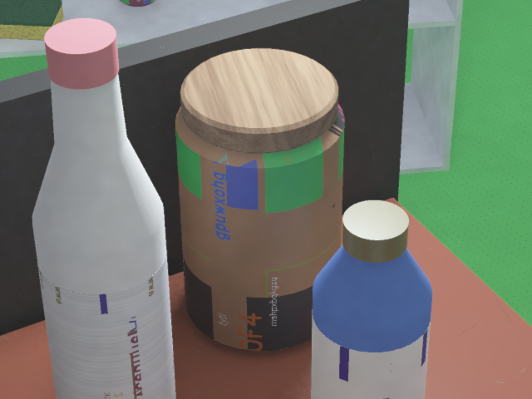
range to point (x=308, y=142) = 69.7cm
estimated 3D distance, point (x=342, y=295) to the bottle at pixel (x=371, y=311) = 1.5cm
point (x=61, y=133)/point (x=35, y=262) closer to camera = point (x=61, y=133)
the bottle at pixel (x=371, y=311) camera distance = 64.1cm
